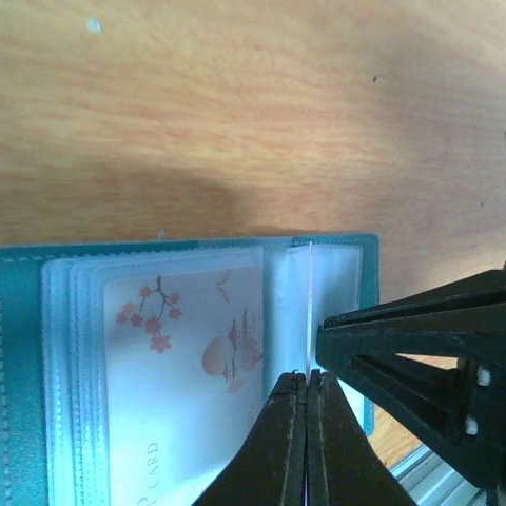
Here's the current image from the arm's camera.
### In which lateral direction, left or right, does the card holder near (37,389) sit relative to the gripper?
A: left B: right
A

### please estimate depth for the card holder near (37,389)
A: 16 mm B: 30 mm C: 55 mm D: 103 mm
D

